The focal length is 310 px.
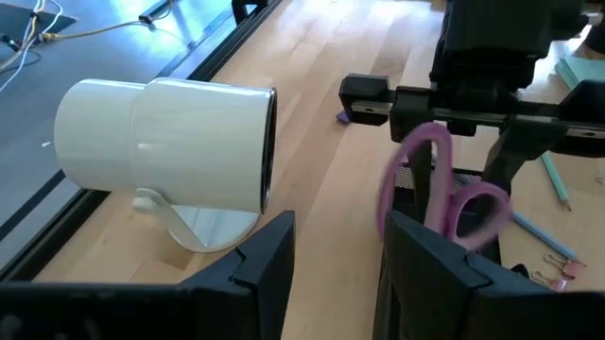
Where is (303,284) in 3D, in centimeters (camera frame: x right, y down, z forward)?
(-0.1, 10.4, 28.4)

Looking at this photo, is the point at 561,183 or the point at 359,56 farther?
the point at 359,56

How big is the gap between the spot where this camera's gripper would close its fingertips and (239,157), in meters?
0.12

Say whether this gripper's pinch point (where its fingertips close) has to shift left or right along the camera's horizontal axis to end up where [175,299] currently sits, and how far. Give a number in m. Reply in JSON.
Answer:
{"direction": "left", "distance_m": 0.025}

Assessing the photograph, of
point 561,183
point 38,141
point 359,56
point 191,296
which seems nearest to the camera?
point 191,296

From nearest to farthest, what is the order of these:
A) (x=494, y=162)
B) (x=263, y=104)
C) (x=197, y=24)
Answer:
(x=494, y=162) < (x=263, y=104) < (x=197, y=24)

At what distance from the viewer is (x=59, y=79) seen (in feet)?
6.65

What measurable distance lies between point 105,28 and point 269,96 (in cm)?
288.8

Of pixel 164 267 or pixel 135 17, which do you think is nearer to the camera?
pixel 164 267

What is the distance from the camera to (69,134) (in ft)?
0.70

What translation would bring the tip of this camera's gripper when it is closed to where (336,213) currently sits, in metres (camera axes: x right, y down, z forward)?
(0.023, 0.024, 0.216)

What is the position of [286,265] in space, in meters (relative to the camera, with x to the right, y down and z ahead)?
(-0.005, 0.027, 0.088)

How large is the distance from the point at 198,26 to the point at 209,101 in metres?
2.50

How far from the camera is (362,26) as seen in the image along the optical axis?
1.813 feet

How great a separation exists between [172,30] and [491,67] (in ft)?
8.62

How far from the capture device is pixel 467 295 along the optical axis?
0.185 feet

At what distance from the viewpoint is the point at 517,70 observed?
0.18 metres

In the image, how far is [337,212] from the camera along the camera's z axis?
0.33 m

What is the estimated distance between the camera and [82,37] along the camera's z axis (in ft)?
7.76

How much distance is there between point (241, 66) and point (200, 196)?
13.45 inches

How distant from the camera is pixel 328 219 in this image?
32.3 centimetres

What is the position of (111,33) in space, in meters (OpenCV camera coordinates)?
(-1.512, -1.089, 2.361)

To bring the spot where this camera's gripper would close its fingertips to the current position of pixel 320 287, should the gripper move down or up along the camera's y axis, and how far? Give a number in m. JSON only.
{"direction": "down", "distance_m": 0.086}

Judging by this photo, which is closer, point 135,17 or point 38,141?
point 38,141

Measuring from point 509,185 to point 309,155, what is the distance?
22.8cm

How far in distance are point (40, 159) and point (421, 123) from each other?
203.1cm

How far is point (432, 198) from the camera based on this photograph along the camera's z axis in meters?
0.18
